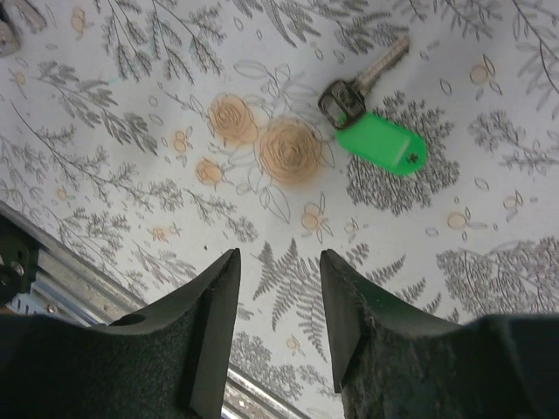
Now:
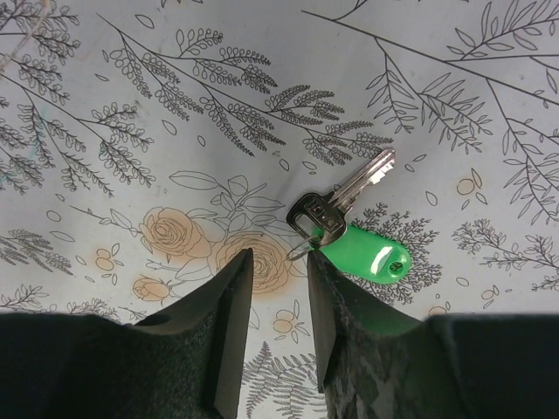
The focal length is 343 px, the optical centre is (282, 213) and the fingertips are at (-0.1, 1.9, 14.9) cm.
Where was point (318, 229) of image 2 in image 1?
[343, 115]
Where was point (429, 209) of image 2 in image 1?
[443, 99]
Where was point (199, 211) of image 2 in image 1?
[252, 97]
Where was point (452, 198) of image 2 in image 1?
[465, 87]
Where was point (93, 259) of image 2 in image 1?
[172, 141]
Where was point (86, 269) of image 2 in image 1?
[166, 150]
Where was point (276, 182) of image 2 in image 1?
[311, 71]
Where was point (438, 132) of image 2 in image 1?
[450, 19]
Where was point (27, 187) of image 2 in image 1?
[141, 76]
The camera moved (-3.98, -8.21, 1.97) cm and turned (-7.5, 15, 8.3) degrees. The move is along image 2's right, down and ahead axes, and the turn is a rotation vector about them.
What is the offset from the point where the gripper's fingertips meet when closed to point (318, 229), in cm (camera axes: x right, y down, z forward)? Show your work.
Match in image 1: (343, 115)
Lens distortion: small
With the camera's turn undone = (343, 115) rotated by (7.5, -15, -8.3) degrees = (235, 63)
Disparity in y = 63 - 229 = -166 px
Pixels from centre = 63 - 213 = -150 px
Depth = (focal length * move down - pixels from centre * move ahead) / disparity = (343 * (-8.21) - (-150) * 1.97) / (-166) = (-2816.03 - (-295.5)) / (-166) = -2520.53 / (-166) = 15.2 cm
Right of the camera = (x - centre x) * depth / focal length = (318 - 282) * 15.2 / 343 = 1.6 cm
Down from the camera = (y - centre y) * depth / focal length = (229 - 213) * 15.2 / 343 = 0.7 cm
From the fingertips = (right, down, depth) - fingertips = (1.6, 0.7, 15.2) - (-0.1, 1.9, 14.9) = (1.7, -1.2, 0.3) cm
Would closing now pinch that exact spot? maybe
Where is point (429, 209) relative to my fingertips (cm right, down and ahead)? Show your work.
Match in image 1: (443, 99)
Lens distortion: small
With the camera's turn undone = (443, 99) rotated by (7.5, -15, -8.3) degrees = (329, 42)
Disparity in y = 42 - 209 = -167 px
Pixels from centre = 42 - 213 = -171 px
Depth = (focal length * move down - pixels from centre * move ahead) / disparity = (343 * (-8.21) - (-171) * 1.97) / (-167) = (-2816.03 - (-336.87)) / (-167) = -2479.16 / (-167) = 14.8 cm
Right of the camera = (x - centre x) * depth / focal length = (429 - 282) * 14.8 / 343 = 6.3 cm
Down from the camera = (y - centre y) * depth / focal length = (209 - 213) * 14.8 / 343 = -0.2 cm
From the fingertips = (right, down, depth) - fingertips = (6.3, -0.2, 14.8) - (-0.1, 1.9, 14.9) = (6.4, -2.1, -0.1) cm
Would closing now pinch that exact spot? no
